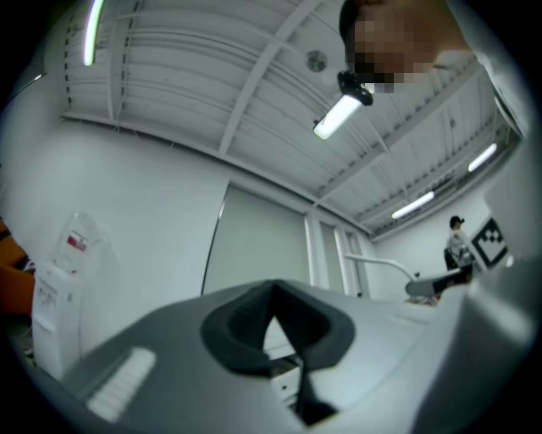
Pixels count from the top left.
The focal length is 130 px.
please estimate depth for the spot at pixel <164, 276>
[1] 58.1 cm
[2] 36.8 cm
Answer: [1] 58.1 cm
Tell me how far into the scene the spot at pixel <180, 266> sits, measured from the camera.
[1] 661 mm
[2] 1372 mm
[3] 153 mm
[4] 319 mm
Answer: [1] 661 mm
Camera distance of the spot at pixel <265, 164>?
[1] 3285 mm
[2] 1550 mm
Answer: [2] 1550 mm
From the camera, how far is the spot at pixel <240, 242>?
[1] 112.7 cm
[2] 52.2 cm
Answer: [1] 112.7 cm
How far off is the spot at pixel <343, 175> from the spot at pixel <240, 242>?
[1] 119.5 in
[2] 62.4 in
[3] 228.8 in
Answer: [2] 62.4 in
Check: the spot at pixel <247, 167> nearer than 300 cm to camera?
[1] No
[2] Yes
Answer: [2] Yes
